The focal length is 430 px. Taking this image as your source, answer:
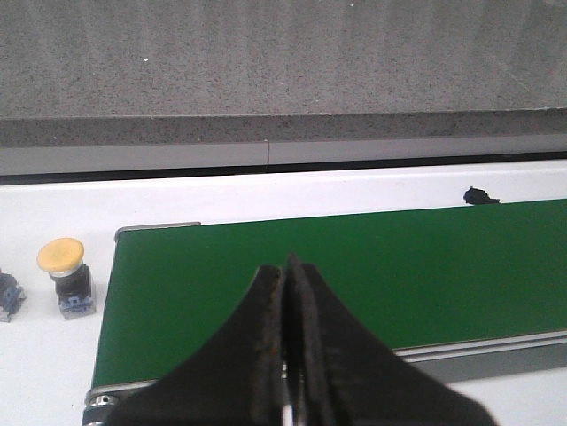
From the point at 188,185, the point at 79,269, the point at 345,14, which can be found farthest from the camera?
the point at 345,14

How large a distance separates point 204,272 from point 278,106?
0.815ft

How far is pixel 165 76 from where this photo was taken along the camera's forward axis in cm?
58.5

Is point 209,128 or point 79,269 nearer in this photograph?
point 79,269

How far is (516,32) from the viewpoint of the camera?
30.54 inches

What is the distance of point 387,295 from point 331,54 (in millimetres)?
420

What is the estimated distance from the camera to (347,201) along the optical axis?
0.565m

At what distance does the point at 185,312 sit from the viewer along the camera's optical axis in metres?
0.353

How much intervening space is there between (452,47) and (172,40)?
446 millimetres

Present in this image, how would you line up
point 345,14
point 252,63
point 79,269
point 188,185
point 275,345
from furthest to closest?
1. point 345,14
2. point 252,63
3. point 188,185
4. point 79,269
5. point 275,345

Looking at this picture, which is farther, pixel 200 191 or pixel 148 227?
pixel 200 191

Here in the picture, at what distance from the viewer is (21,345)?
0.394 meters

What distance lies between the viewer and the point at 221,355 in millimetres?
66

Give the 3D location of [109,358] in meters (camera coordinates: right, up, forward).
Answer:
(-0.128, -0.120, 0.320)

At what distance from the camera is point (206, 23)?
725mm

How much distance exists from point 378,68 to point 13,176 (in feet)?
1.690

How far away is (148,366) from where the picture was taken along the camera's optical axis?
31.8 cm

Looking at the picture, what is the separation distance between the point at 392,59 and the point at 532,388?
0.470m

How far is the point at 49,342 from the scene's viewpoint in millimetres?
398

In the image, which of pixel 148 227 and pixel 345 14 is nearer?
pixel 148 227

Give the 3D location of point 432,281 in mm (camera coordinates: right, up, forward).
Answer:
(132, -79, 388)

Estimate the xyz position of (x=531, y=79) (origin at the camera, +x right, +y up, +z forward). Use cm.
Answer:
(36.2, 16.7, 64.3)

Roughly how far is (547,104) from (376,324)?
0.432 meters
